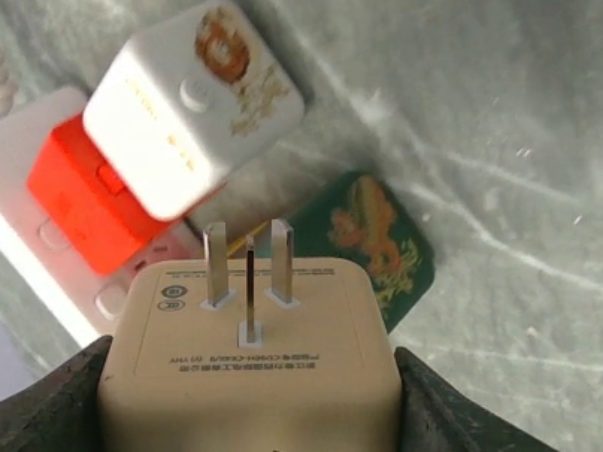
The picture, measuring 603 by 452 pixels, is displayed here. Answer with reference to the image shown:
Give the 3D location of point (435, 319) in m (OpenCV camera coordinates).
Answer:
(0.059, 0.042, 0.284)

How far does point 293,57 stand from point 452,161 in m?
0.074

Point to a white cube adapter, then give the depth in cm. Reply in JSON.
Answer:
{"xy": [191, 105], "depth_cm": 22.5}

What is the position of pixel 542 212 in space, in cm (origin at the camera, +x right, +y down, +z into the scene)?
(8.5, -0.4, 22.9)

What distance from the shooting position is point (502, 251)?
0.247 metres

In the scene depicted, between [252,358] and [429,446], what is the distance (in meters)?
0.035

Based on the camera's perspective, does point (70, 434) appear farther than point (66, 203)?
No

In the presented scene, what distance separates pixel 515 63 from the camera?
20.9 centimetres

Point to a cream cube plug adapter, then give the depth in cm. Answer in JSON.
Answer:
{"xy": [251, 440], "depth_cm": 11.2}

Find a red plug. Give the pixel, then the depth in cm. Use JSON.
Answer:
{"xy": [90, 194], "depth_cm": 26.5}

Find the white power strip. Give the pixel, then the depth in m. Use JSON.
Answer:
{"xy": [8, 202], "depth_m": 0.300}

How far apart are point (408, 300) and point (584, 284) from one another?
6.3cm

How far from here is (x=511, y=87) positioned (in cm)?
21.4

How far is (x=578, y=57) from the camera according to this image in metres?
0.198

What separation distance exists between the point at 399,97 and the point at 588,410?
149 mm

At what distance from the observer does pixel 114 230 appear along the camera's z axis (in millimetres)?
271

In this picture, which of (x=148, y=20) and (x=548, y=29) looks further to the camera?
(x=148, y=20)

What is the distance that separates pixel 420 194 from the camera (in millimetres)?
256

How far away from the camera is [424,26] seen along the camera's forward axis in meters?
0.221

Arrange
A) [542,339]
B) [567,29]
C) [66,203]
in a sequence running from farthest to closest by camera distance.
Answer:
[66,203] → [542,339] → [567,29]

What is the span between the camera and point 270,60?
0.833 ft
